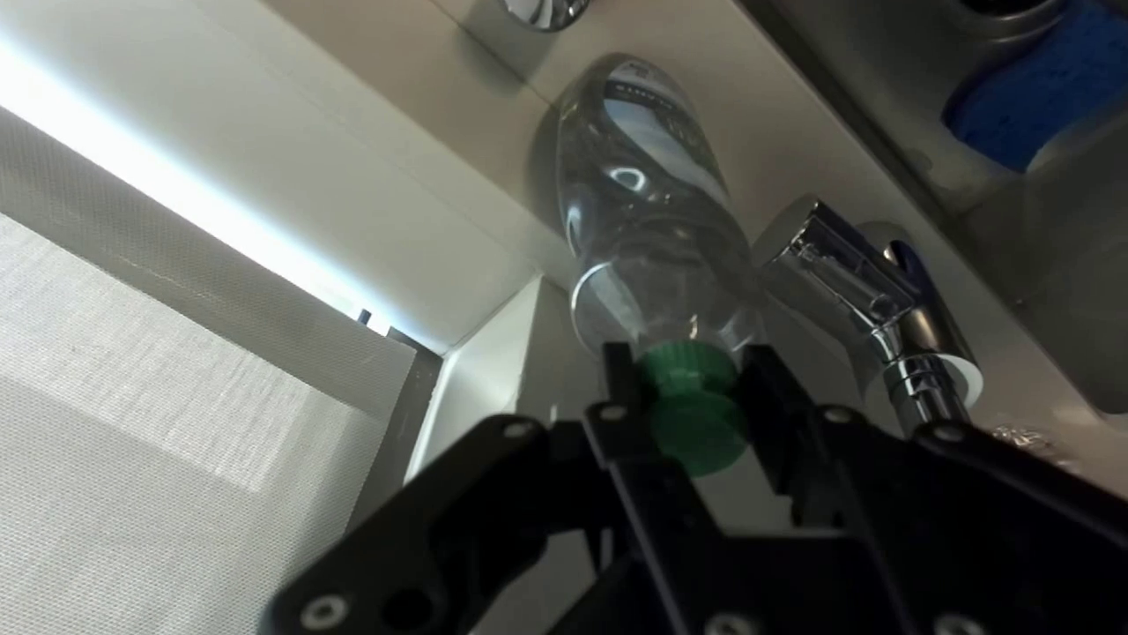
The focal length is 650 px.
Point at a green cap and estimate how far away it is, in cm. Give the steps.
Pixel: (699, 432)
Edges: (683, 340), (706, 474)
Size in the image = sqrt((706 - 683)^2 + (474 - 340)^2) = 136 px
Physical size ≈ 3.4 cm
Depth = focal length * physical size / size in the image = 650 * 3.4 / 136 = 16.2 cm
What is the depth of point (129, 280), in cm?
25.5
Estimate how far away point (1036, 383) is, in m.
0.447
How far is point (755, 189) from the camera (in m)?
0.360
